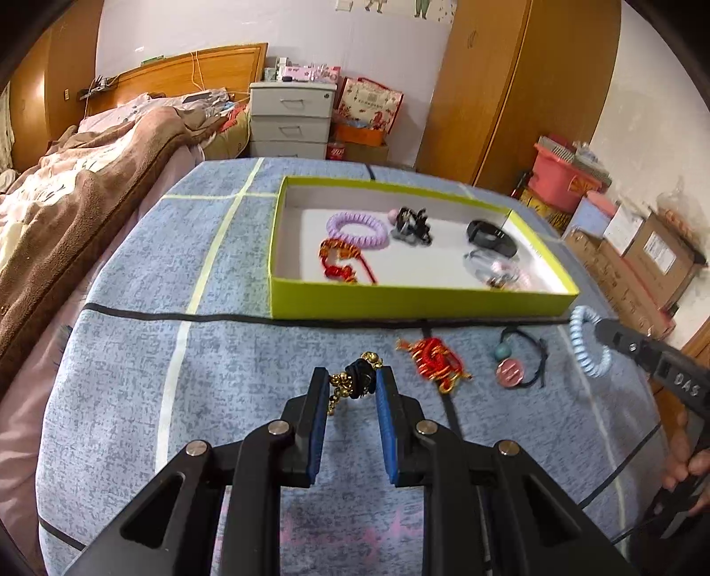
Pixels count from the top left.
Question: Which sits in front relative to the camera, the surface at (479, 242) or the surface at (266, 270)?
Answer: the surface at (266, 270)

Question: How much distance separates the camera from the surface at (341, 456)? No need to be exact.
Answer: 118 millimeters

Question: Depth of the surface at (217, 245) from the viewer? No need to be exact.
Answer: 199 millimeters

Question: Which is at a greater distance from the camera, the surface at (556, 253) or the surface at (230, 384)?
Answer: the surface at (556, 253)

